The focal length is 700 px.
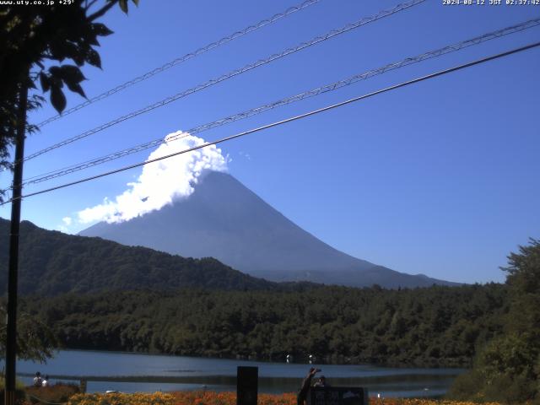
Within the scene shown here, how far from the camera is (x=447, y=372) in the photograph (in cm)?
5966

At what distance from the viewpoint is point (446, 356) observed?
72.7m

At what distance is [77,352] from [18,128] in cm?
7859

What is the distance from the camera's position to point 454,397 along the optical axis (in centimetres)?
3017

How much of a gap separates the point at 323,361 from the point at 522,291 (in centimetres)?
5084

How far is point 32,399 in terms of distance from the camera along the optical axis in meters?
19.8

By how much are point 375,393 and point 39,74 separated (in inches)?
1194

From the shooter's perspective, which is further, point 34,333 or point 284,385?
point 284,385

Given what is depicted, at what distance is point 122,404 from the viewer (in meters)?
17.1

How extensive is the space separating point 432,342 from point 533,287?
47.9m

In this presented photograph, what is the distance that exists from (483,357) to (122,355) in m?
52.2

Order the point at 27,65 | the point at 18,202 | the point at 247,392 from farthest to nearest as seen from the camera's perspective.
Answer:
the point at 18,202 > the point at 247,392 > the point at 27,65

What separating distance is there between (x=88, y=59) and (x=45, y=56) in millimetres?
300

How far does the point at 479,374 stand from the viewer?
3009 cm

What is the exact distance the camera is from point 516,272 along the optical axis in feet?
98.7

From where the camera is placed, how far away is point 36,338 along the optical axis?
21.0 meters

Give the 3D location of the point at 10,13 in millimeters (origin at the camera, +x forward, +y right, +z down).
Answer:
(4066, -1505, -1098)

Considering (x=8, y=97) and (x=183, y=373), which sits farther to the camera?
(x=183, y=373)

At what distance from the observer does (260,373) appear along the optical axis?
171 feet

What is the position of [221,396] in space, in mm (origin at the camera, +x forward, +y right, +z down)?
(18406, -1273, 5105)

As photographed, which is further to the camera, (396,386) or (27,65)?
(396,386)

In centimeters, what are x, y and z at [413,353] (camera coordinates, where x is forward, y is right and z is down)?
(7650, 1569, 1643)

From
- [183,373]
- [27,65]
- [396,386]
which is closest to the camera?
[27,65]
